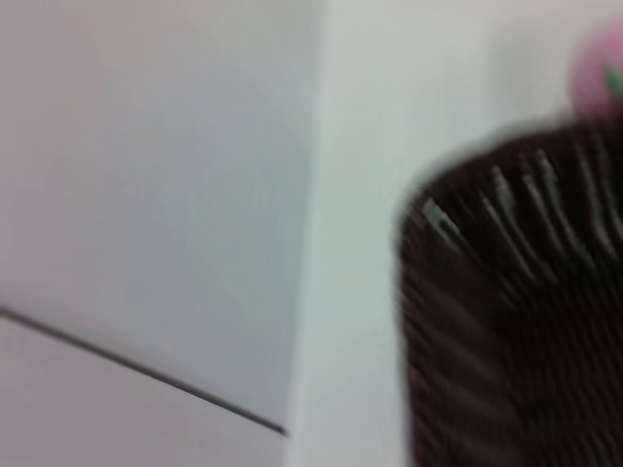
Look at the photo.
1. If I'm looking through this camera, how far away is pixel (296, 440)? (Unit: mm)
Around 397 mm.
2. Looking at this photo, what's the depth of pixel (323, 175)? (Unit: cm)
The depth is 49.5 cm.
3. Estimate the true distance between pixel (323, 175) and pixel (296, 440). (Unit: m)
Close to 0.212 m.
